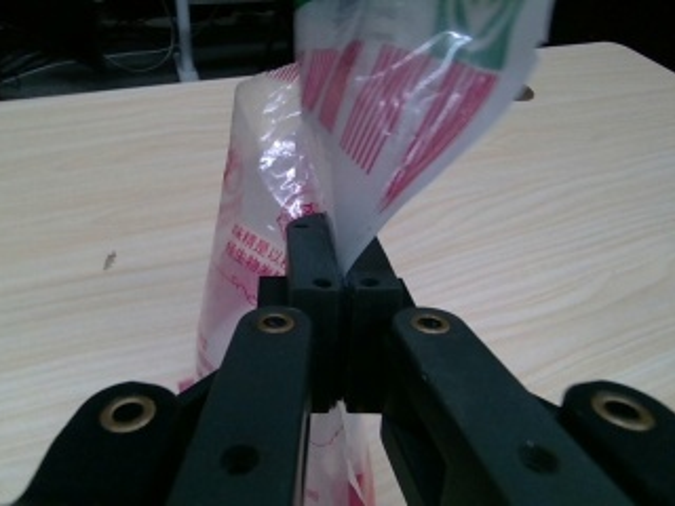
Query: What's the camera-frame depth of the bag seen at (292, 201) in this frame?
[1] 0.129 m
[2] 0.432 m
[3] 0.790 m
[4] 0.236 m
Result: [1] 0.129 m
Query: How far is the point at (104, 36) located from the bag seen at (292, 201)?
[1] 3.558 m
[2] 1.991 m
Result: [2] 1.991 m
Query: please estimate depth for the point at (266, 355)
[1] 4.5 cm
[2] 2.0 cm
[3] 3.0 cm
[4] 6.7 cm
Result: [4] 6.7 cm
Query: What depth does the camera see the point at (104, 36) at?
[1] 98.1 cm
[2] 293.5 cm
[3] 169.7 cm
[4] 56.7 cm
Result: [3] 169.7 cm
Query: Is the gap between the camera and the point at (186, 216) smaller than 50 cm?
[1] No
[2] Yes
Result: [2] Yes
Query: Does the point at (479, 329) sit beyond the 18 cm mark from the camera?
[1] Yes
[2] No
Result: [1] Yes
